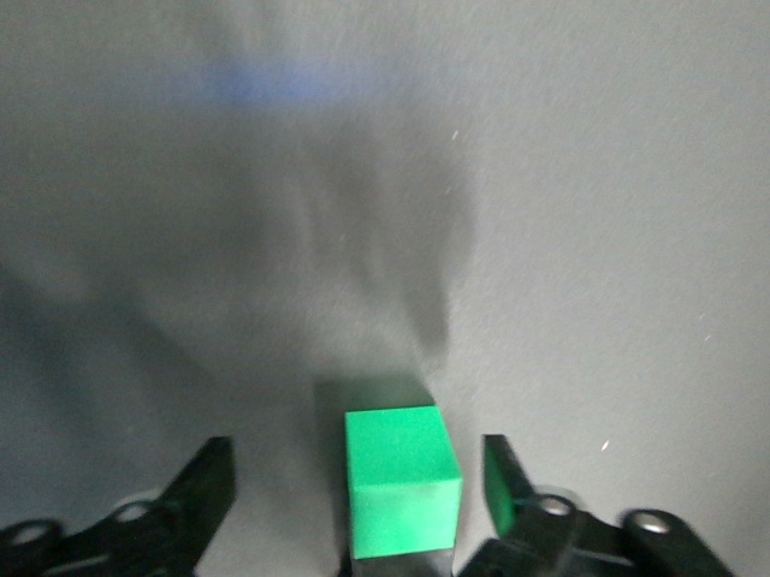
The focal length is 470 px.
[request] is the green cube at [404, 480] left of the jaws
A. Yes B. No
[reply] B
